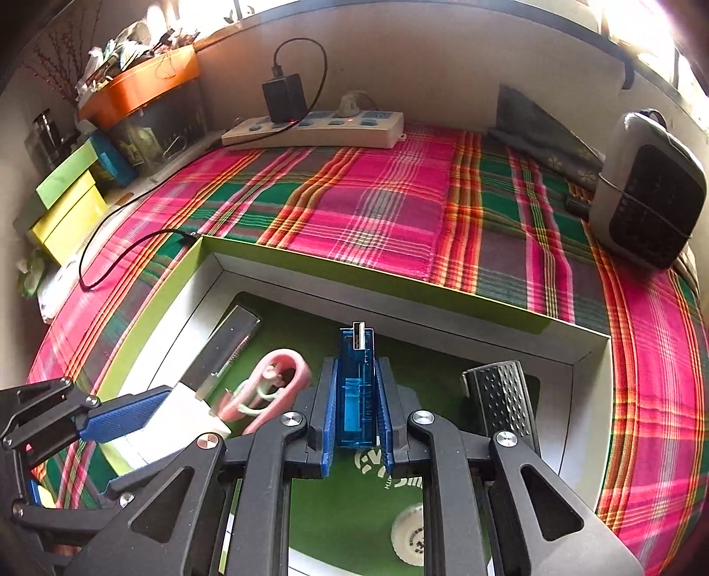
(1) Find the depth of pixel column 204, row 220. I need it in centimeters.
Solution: 22.8
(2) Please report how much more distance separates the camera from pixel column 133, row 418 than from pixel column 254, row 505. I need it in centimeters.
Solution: 4.2
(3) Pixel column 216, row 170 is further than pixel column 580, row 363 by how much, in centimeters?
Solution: 19.4
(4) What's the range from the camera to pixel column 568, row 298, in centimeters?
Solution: 14.2
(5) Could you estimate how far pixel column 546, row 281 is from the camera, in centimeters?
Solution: 15.2
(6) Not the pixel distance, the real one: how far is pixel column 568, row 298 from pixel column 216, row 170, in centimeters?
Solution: 39.6
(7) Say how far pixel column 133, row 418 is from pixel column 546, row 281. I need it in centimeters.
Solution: 25.4
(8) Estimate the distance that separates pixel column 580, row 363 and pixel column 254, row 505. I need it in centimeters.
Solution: 15.5
